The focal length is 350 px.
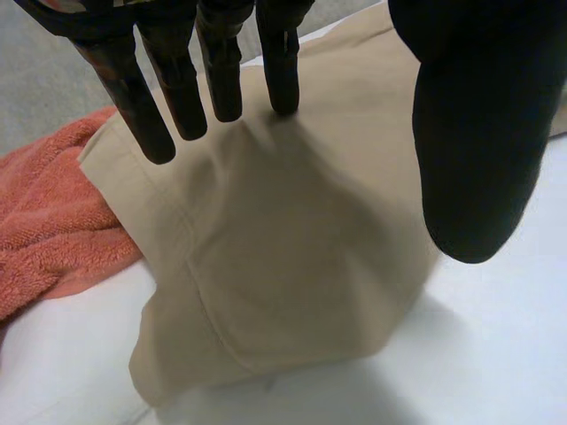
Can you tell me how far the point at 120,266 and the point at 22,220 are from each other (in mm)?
81

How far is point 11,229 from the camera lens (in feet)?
0.728

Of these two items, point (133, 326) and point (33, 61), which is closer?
point (133, 326)

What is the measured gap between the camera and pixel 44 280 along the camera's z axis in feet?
0.679

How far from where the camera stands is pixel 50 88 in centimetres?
54.2

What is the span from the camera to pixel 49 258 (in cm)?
21.1

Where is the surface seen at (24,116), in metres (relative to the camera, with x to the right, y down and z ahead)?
(-0.410, -0.157, 0.544)

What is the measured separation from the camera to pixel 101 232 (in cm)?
22.5

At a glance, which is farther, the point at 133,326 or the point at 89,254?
the point at 89,254

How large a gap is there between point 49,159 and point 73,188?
45 millimetres

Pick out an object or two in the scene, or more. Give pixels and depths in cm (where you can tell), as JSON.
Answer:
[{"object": "shorts", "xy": [283, 266]}, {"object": "orange towel", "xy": [44, 230], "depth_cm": 22.3}]

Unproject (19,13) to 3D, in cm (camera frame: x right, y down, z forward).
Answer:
(-37.7, -28.8, 49.2)

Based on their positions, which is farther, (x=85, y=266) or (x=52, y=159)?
(x=52, y=159)

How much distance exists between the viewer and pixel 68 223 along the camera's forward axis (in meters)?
0.227

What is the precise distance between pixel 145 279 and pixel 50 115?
507 mm

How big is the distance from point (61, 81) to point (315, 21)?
0.467 metres

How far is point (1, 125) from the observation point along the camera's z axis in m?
0.536
